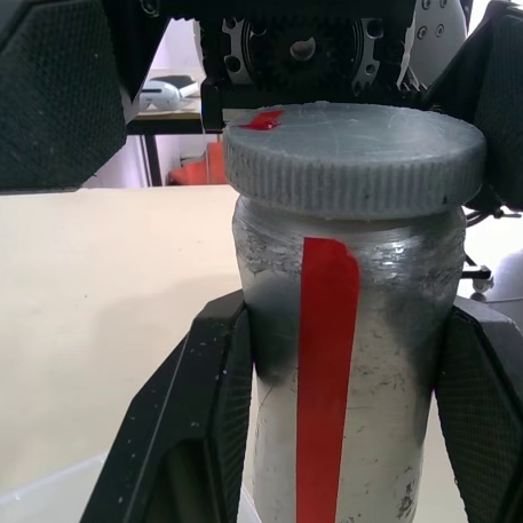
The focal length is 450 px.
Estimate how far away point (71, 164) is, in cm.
7.2
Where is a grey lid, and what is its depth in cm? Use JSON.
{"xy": [335, 160], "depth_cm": 6.3}
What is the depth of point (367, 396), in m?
0.080
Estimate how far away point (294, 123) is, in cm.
8.0
